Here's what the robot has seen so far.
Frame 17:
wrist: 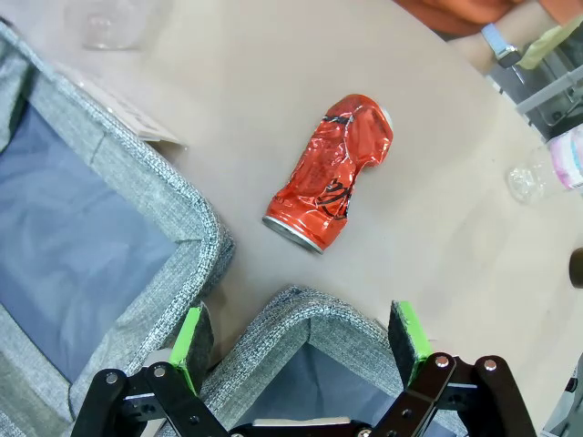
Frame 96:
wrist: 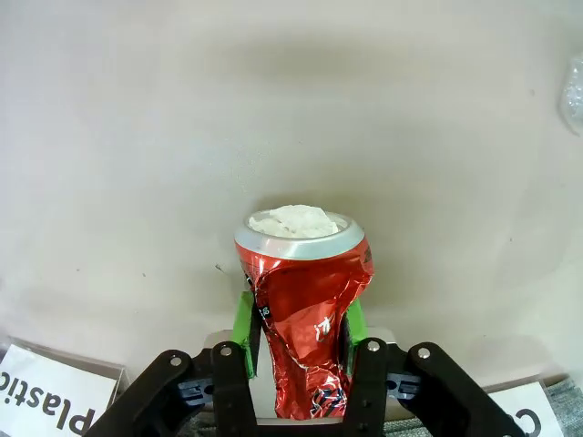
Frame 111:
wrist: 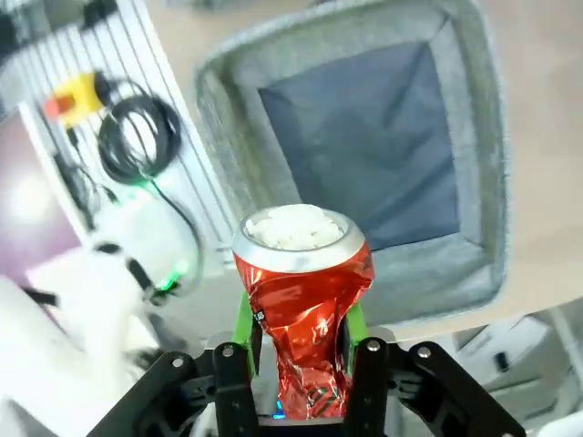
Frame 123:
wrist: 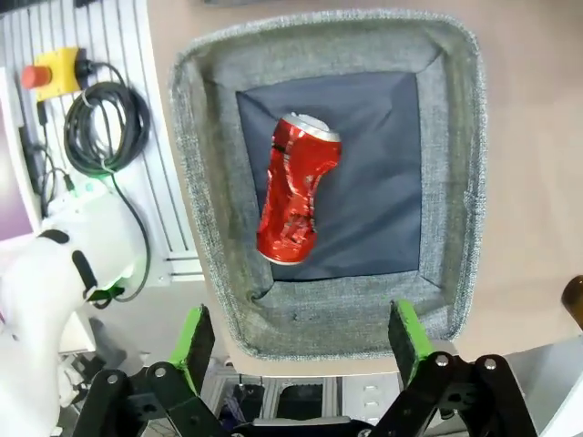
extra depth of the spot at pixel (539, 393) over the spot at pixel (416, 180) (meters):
0.827
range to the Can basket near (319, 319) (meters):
0.344
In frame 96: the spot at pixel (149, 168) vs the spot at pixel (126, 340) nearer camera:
spot at pixel (149, 168)
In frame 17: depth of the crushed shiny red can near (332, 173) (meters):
0.233
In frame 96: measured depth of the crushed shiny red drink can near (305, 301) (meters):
0.122
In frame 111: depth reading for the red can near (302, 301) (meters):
0.115
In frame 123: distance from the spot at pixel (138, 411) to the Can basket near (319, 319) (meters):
0.271
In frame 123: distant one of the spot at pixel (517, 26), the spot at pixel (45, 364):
spot at pixel (45, 364)
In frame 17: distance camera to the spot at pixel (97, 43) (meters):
0.257
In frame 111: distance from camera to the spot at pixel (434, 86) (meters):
0.258
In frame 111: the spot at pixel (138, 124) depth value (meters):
0.472
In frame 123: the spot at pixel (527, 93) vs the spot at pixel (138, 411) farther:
spot at pixel (527, 93)
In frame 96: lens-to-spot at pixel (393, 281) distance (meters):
0.170
